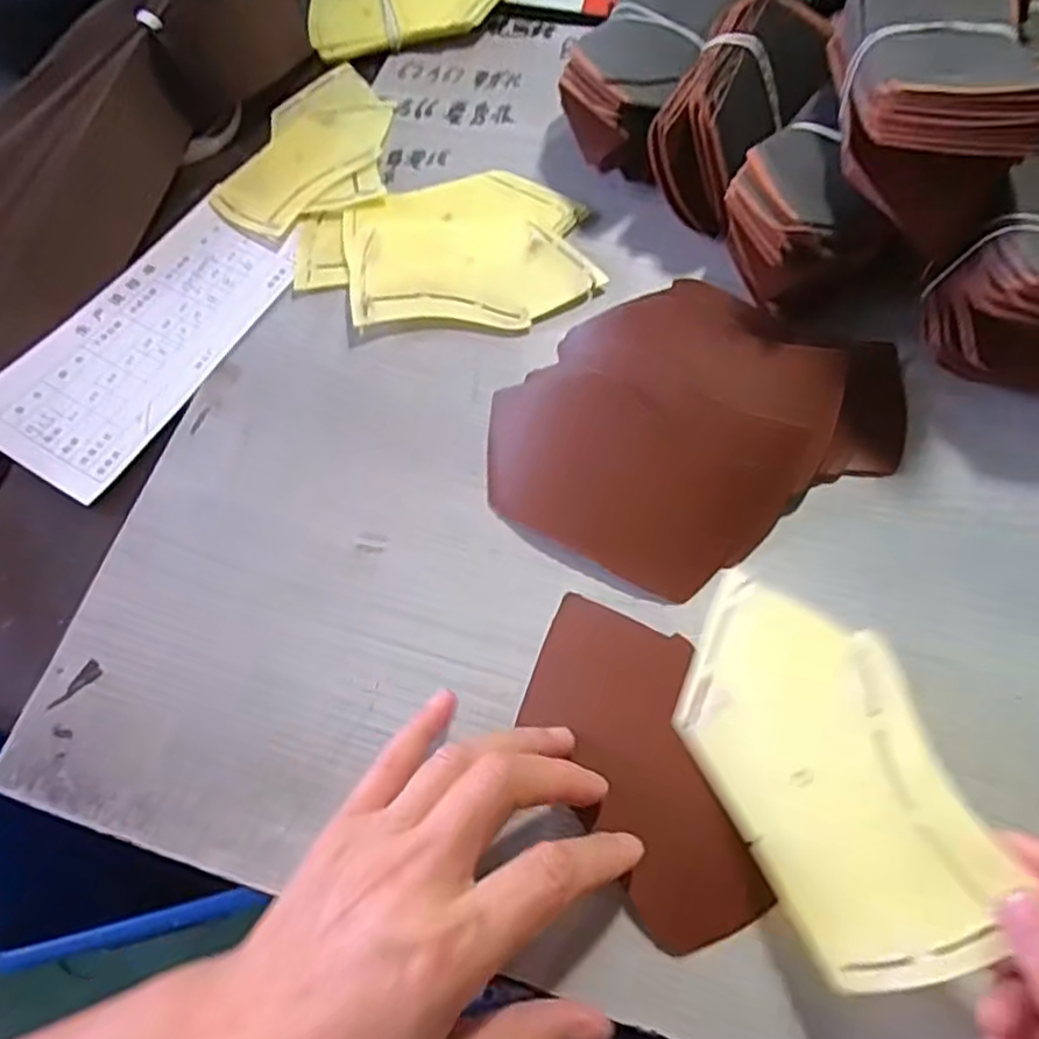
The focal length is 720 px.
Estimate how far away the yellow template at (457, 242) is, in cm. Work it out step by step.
Edge pixels: (348, 303), (606, 277)
Real size ≈ 15.0 cm
Size in the image = sqrt((606 - 348)^2 + (303 - 277)^2) = 259 px
Distance = focal length * real size / size in the image = 720 * 15.0 / 259 = 41.7 cm
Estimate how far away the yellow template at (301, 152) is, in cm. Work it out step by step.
Edge pixels: (367, 82), (230, 223)
Real size ≈ 12.6 cm
Size in the image = sqrt((367 - 230)^2 + (223 - 82)^2) = 197 px
Distance = focal length * real size / size in the image = 720 * 12.6 / 197 = 46.1 cm
